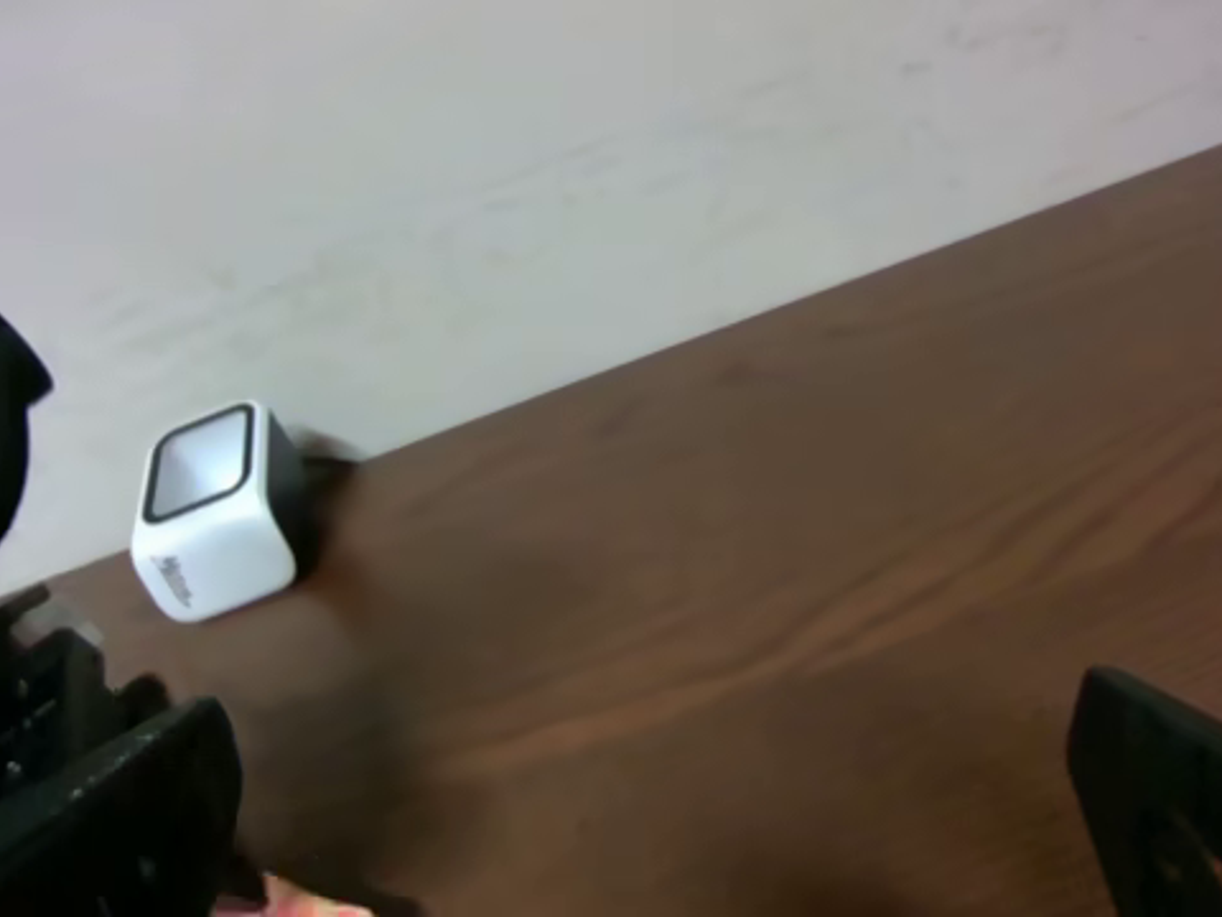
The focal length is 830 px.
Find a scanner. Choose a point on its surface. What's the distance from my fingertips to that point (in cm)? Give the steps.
Where the fingertips would meet: pixel (634, 758), depth ~ 9.5 cm
Scanner: pixel (215, 510), depth ~ 47.9 cm
Ahead = object depth - fingertip depth = 47.9 - 9.5 = 38.4 cm
Right of the fingertips ~ -24.5 cm
Down from the fingertips ~ -0.3 cm
Total distance = sqrt(ahead**2 + right**2 + down**2) = sqrt(38.4**2 + (-24.5)**2 + (-0.3)**2) = 45.6 cm
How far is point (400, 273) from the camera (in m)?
0.566
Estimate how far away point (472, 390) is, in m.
0.612
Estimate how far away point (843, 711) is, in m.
0.291
